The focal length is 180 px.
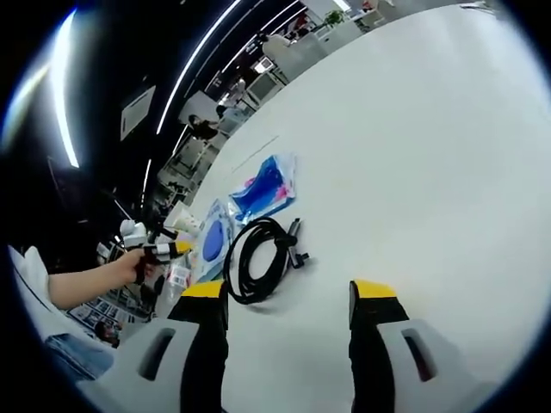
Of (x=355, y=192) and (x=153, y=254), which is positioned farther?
(x=153, y=254)

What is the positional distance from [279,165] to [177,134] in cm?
582.7

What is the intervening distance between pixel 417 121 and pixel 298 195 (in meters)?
0.181

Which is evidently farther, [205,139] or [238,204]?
[205,139]

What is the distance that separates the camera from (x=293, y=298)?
0.519ft

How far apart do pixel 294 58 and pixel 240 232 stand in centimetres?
158.3

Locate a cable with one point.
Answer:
(257, 258)

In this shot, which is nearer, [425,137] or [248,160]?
[425,137]

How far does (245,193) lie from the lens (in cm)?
30.9

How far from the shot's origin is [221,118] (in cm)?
297.4

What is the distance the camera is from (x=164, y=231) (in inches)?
34.73

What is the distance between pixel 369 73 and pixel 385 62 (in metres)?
0.053

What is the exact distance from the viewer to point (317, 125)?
0.314m

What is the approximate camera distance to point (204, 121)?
130.11 inches

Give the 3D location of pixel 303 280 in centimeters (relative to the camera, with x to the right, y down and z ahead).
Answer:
(1.9, 7.6, 16.3)

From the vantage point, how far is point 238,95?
10.403ft

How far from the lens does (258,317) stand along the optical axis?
0.173 meters

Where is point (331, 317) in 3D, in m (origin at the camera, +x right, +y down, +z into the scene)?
(0.037, 0.093, 0.120)
